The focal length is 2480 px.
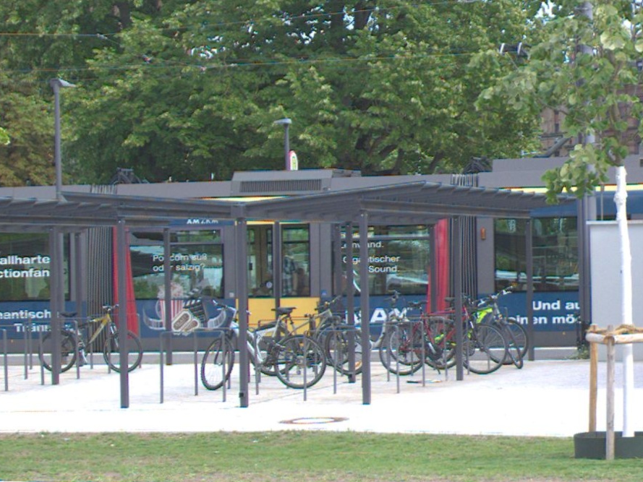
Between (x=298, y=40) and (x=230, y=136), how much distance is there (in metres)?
4.14

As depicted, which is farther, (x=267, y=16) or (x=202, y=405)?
(x=267, y=16)

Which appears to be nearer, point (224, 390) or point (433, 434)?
point (433, 434)

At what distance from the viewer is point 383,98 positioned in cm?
7824

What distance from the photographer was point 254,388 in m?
32.2

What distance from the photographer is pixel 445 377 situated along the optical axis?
111 ft

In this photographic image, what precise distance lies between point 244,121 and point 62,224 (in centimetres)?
3601

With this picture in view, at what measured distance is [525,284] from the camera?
35.4 meters

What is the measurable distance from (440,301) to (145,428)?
8826 mm

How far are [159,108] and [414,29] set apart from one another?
8272 millimetres

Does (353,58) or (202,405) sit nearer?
(202,405)

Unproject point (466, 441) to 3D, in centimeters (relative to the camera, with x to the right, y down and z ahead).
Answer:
(142, 194, 2419)

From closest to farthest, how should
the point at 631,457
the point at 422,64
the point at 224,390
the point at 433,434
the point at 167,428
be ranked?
the point at 631,457, the point at 433,434, the point at 167,428, the point at 224,390, the point at 422,64

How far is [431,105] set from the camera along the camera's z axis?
71.7 m

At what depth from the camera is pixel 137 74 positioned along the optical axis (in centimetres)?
7503

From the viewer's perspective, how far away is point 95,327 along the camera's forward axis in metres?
37.4

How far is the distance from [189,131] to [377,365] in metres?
41.2

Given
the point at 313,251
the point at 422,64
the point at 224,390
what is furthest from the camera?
the point at 422,64

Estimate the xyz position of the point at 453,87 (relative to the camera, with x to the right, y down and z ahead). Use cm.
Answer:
(388, -449, 7271)

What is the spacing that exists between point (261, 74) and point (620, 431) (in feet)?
174

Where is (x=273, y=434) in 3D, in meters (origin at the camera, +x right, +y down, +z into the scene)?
(-0.49, 2.00, 25.74)

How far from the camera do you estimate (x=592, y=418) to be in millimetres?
25358

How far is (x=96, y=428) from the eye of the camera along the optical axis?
26828 millimetres
